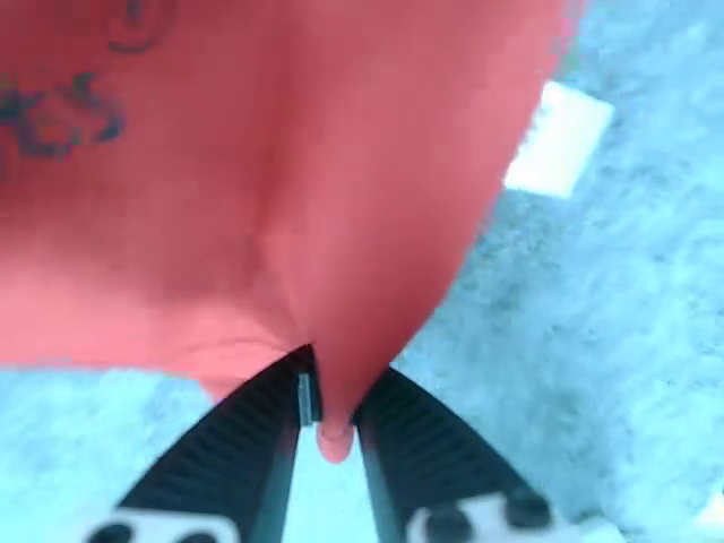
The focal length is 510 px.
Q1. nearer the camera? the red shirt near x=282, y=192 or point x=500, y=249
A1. The closer one is the red shirt near x=282, y=192.

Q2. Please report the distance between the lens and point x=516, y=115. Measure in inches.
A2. It's roughly 4.5 in from the lens.

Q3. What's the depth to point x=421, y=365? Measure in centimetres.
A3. The depth is 16.5 cm.

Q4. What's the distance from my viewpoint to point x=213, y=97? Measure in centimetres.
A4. Somewhere near 10.5 cm.

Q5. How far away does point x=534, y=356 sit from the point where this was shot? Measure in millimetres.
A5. About 170 mm.

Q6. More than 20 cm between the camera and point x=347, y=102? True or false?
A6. false

